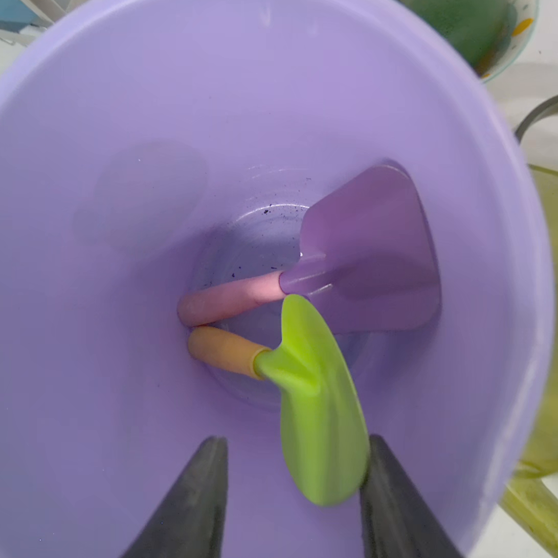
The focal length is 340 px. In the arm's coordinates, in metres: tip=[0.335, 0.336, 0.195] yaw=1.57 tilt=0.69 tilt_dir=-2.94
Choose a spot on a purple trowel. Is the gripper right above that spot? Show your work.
Purple trowel: at (366, 274)
Where the gripper would land: (333, 380)
Error right in the picture ~ 0.023 m
Error up in the picture ~ 0.058 m
Picture right, in the arm's axes = (cos(yaw), sin(yaw)) = (cos(1.57), sin(1.57)) = (0.001, 1.000)
Picture up, in the arm's axes = (-sin(yaw), cos(yaw)) = (-1.000, 0.001)
Move = error right * picture right + error up * picture up = 0.023 * (0.001, 1.000) + 0.058 * (-1.000, 0.001) = (-0.058, 0.023) m
Target = tip + move = (0.335, 0.336) + (-0.058, 0.023) = (0.277, 0.359) m
Length of the move = sqrt((-0.058)**2 + 0.023**2) = 0.062 m
Lined up (within 0.02 m)? 0.062 >= 0.02, so no
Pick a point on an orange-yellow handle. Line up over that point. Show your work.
Orange-yellow handle: at (216, 346)
Where the gripper would land: (333, 380)
Error right in the picture ~ -0.077 m
Error up in the picture ~ 0.024 m
Picture right, in the arm's axes = (cos(yaw), sin(yaw)) = (cos(1.57), sin(1.57)) = (0.001, 1.000)
Picture up, in the arm's axes = (-sin(yaw), cos(yaw)) = (-1.000, 0.001)
Move = error right * picture right + error up * picture up = -0.077 * (0.001, 1.000) + 0.024 * (-1.000, 0.001) = (-0.024, -0.077) m
Target = tip + move = (0.335, 0.336) + (-0.024, -0.077) = (0.311, 0.259) m
Length of the move = sqrt((-0.024)**2 + (-0.077)**2) = 0.081 m
Already lined up (within 0.02 m)? 0.081 >= 0.02, so no
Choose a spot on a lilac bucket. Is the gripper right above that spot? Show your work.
Lilac bucket: at (148, 152)
Where the gripper would land: (333, 380)
Error right in the picture ~ -0.091 m
Error up in the picture ~ 0.120 m
Picture right, in the arm's axes = (cos(yaw), sin(yaw)) = (cos(1.57), sin(1.57)) = (0.001, 1.000)
Picture up, in the arm's axes = (-sin(yaw), cos(yaw)) = (-1.000, 0.001)
Move = error right * picture right + error up * picture up = -0.091 * (0.001, 1.000) + 0.120 * (-1.000, 0.001) = (-0.120, -0.091) m
Target = tip + move = (0.335, 0.336) + (-0.120, -0.091) = (0.215, 0.245) m
Length of the move = sqrt((-0.120)**2 + (-0.091)**2) = 0.151 m
Lined up (within 0.02 m)? 0.151 >= 0.02, so no
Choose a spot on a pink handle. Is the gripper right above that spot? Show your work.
Pink handle: at (220, 302)
Where the gripper would land: (333, 380)
Error right in the picture ~ -0.077 m
Error up in the picture ~ 0.052 m
Picture right, in the arm's axes = (cos(yaw), sin(yaw)) = (cos(1.57), sin(1.57)) = (0.001, 1.000)
Picture up, in the arm's axes = (-sin(yaw), cos(yaw)) = (-1.000, 0.001)
Move = error right * picture right + error up * picture up = -0.077 * (0.001, 1.000) + 0.052 * (-1.000, 0.001) = (-0.052, -0.077) m
Target = tip + move = (0.335, 0.336) + (-0.052, -0.077) = (0.283, 0.259) m
Length of the move = sqrt((-0.052)**2 + (-0.077)**2) = 0.093 m
Lined up (within 0.02 m)? 0.093 >= 0.02, so no
